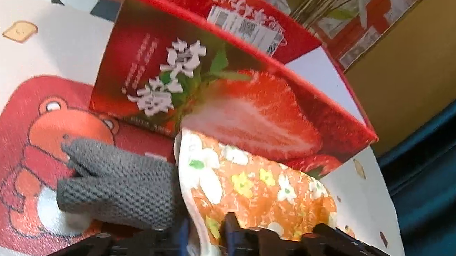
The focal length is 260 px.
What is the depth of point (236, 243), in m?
0.10
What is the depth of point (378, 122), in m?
0.66
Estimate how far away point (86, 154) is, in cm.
16.3
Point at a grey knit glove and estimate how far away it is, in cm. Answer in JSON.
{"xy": [120, 188], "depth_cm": 15.1}
